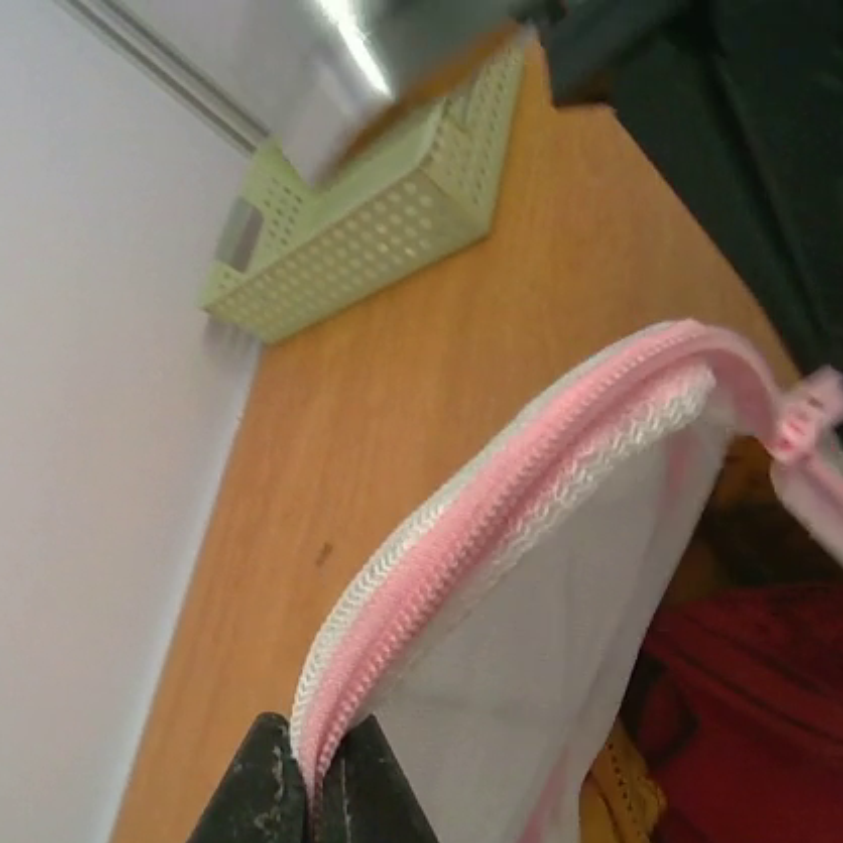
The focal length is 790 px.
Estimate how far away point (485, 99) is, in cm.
58.2
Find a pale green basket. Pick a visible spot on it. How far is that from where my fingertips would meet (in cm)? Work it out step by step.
Where the fingertips would meet: pixel (313, 757), depth ≈ 9.5 cm
Pale green basket: pixel (303, 251), depth ≈ 61.6 cm
Forward = object depth − fingertip depth = 61.6 − 9.5 = 52.1 cm
Right of the fingertips ≈ -0.4 cm
Down from the fingertips ≈ -21.1 cm
Distance = √(forward² + right² + down²) = √(52.1² + (-0.4)² + (-21.1)²) = 56.2 cm
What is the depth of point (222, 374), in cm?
77.6
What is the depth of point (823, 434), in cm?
14.0
